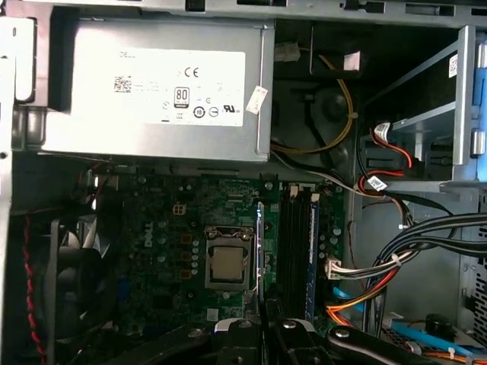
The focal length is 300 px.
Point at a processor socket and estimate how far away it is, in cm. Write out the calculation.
Location: (229, 243)
Edge pixels: (229, 226), (229, 290)
Span in the image = 290 − 226 = 64 px
True span ≈ 6.6 cm
Depth = focal length × true span / span in the image = 300 × 6.6 / 64 = 30.9 cm
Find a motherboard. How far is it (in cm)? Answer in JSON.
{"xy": [196, 255], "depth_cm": 31.2}
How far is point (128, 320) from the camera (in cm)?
31.5
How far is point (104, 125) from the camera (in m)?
0.171
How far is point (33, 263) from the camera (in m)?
0.169
